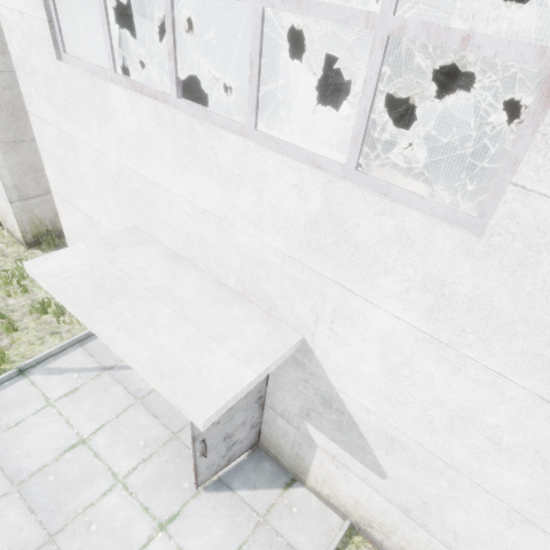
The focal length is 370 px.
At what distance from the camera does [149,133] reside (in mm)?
4509

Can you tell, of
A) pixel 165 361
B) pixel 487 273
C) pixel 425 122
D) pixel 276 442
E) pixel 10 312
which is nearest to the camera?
pixel 487 273

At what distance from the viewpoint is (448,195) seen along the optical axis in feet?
53.1

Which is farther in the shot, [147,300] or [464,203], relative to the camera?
[464,203]

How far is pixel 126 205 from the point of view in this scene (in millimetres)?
5589

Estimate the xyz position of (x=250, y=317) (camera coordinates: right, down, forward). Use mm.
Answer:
(-273, 518, 4310)

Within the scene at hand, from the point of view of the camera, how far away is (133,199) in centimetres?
539

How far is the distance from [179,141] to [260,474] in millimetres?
5015

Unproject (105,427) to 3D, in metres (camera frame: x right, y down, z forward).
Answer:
(-2.82, 2.60, 6.22)

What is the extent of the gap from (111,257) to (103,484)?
344 cm

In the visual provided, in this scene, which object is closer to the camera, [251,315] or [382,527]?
[251,315]

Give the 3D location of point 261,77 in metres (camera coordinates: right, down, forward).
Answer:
(-0.10, -1.69, 3.31)

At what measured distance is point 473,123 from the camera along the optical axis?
16.1m

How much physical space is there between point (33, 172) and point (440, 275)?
32.3ft

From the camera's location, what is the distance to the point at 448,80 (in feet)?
53.1

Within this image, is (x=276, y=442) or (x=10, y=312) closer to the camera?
(x=276, y=442)

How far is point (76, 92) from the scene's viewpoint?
17.0ft

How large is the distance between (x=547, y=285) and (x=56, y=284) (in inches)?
190

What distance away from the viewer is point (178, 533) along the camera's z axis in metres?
5.03

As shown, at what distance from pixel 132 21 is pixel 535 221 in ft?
24.0

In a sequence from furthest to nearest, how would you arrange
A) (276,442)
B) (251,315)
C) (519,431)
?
(276,442)
(251,315)
(519,431)

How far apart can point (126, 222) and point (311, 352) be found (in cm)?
353

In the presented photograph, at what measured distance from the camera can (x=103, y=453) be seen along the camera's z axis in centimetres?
588
